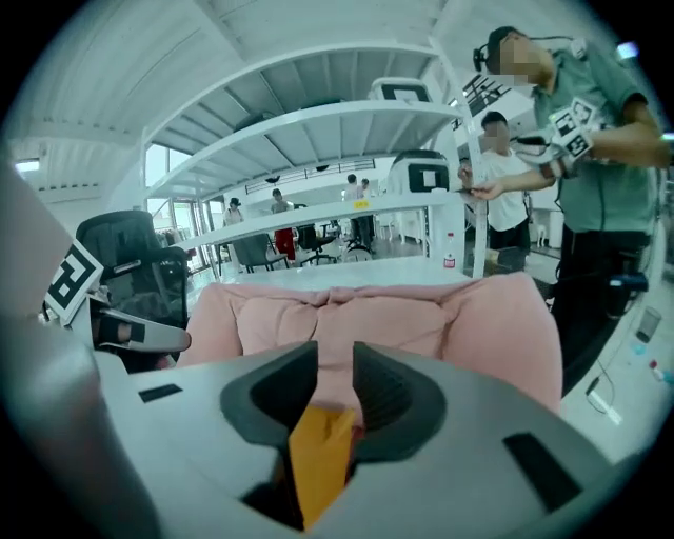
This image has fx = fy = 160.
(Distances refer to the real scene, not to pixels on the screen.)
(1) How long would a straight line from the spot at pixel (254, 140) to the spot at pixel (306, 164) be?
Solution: Approx. 52.5 centimeters
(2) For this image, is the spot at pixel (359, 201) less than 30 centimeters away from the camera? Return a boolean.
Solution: False
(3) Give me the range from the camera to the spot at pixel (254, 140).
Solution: Approx. 58.4 centimeters
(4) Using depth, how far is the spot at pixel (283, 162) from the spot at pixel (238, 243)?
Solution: Approx. 92.1 centimeters
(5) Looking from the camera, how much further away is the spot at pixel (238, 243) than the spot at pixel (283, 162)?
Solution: Approx. 46.5 centimeters
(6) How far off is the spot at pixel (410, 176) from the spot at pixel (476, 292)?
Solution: Approx. 70.7 centimeters
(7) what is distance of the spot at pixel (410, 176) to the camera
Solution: Approx. 67.1 centimeters
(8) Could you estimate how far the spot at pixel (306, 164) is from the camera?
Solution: Approx. 105.6 centimeters
